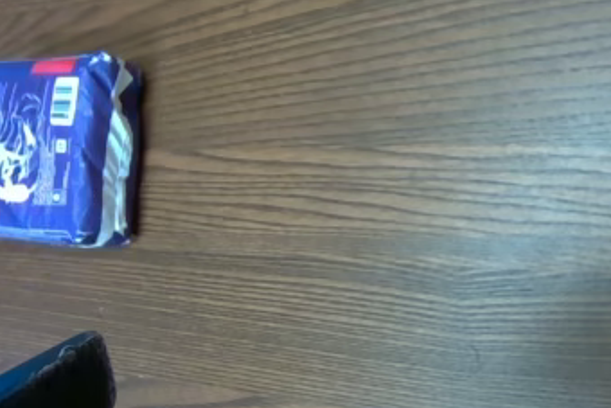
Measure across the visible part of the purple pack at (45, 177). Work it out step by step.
Physical size ≈ 12.4 cm
Edge pixels: (40, 241), (57, 60)
Size in pixels = √((57 - 40)² + (241 - 60)²) = 182 px
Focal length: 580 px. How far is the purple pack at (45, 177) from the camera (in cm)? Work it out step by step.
Depth = focal length · physical size / size in pixels = 580 · 12.4 / 182 = 39.5 cm
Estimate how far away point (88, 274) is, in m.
0.439
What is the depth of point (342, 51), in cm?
39.4
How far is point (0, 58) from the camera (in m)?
0.500
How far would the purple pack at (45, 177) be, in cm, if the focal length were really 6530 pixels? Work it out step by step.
Depth = focal length · physical size / size in pixels = 6530 · 12.4 / 182 = 444.9 cm
